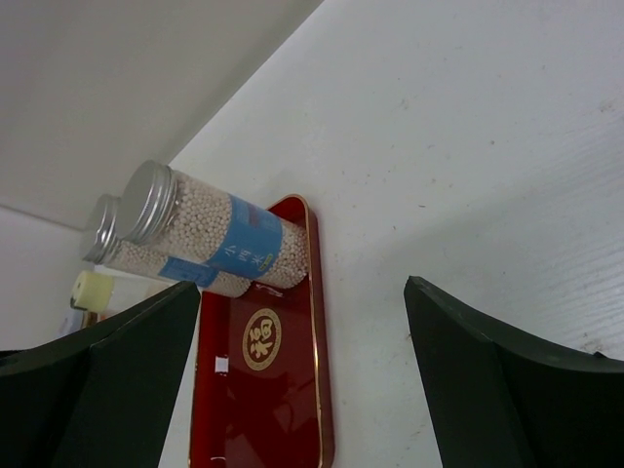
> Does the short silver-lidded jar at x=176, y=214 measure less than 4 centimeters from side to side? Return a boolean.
False
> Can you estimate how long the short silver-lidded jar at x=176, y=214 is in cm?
14.9 centimeters.
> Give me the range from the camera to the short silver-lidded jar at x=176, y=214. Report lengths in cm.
25.2 centimeters.
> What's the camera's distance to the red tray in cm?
32.7 centimeters.
